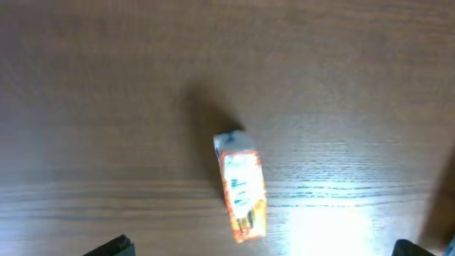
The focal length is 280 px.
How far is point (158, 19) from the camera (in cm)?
19.7
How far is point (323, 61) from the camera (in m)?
0.23
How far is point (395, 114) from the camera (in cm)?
26.2
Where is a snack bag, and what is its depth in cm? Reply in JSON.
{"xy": [240, 165], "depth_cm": 19.1}
